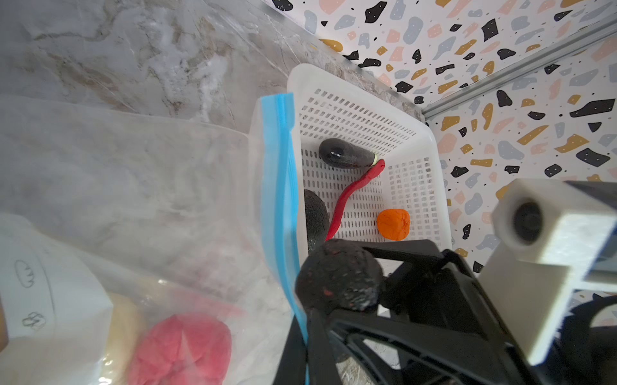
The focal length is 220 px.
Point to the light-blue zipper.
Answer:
[279,186]

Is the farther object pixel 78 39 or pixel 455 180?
pixel 455 180

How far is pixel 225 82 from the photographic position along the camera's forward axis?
0.945ft

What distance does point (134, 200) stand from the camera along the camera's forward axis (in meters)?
0.21

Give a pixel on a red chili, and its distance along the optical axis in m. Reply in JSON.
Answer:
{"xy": [339, 210], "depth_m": 0.357}

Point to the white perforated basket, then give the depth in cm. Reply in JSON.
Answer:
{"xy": [350, 110], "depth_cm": 30.9}

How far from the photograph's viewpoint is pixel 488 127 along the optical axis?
23.86 inches

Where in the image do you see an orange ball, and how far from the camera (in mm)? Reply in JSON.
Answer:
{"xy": [393, 224], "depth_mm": 409}

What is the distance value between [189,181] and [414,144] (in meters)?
0.40

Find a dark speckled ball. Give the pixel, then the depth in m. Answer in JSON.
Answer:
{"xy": [339, 277], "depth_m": 0.126}

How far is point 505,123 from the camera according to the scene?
0.58 metres

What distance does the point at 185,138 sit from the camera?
24.9 centimetres

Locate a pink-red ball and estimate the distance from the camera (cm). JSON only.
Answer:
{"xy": [182, 350], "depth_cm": 20.7}

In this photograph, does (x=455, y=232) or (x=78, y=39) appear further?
(x=455, y=232)

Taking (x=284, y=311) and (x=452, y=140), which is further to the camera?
(x=452, y=140)

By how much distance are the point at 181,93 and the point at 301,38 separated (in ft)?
0.81

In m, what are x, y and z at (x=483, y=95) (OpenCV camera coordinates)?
(0.506, -0.286, 0.615)

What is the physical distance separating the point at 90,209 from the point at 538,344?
0.33 meters

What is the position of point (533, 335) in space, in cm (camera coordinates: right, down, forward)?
(12.1, 6.5, 11.4)

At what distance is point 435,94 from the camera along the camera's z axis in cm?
65.1

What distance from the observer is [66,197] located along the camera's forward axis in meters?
0.18

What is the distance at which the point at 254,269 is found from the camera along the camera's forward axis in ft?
0.91

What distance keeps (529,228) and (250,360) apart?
285 mm
